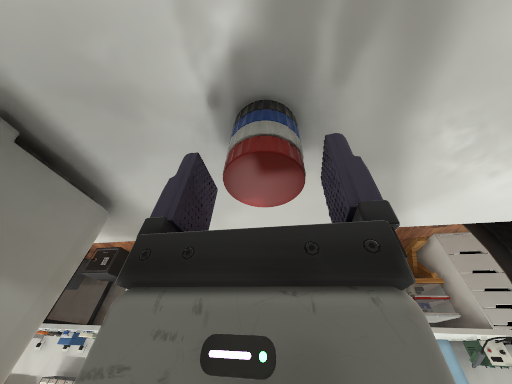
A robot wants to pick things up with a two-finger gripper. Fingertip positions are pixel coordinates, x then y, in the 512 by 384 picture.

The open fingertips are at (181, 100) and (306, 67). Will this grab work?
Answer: No

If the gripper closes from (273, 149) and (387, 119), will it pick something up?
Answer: No

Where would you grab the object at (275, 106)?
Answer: [[214, 152], [315, 154]]

